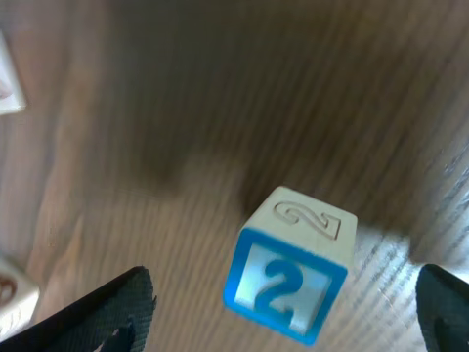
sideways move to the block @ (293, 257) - Right by 0.4 cm
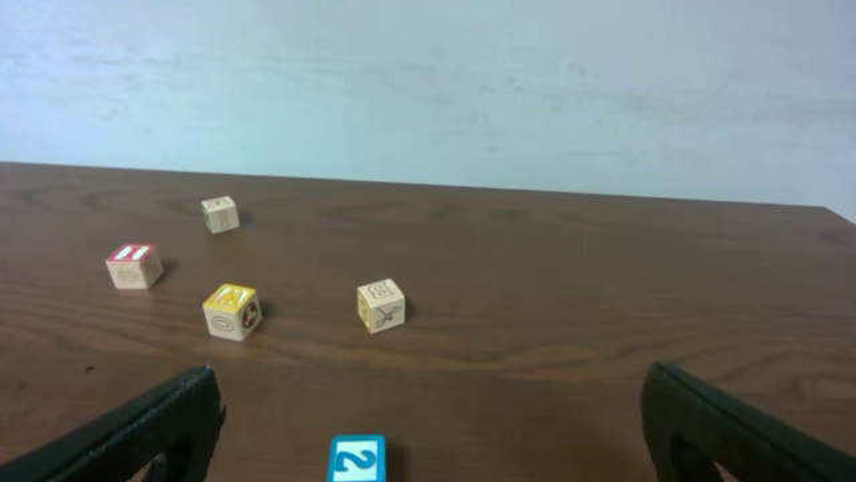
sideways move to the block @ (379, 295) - Left by 3.8 cm
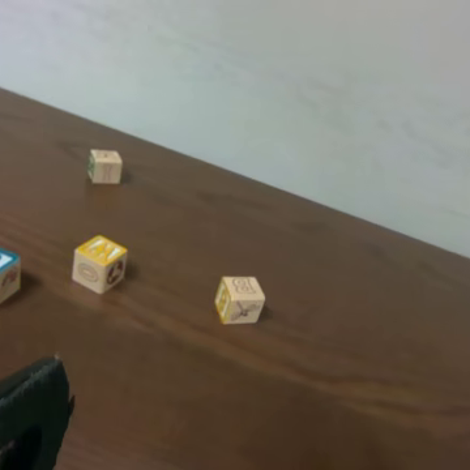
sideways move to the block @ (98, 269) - Left by 13.4 cm
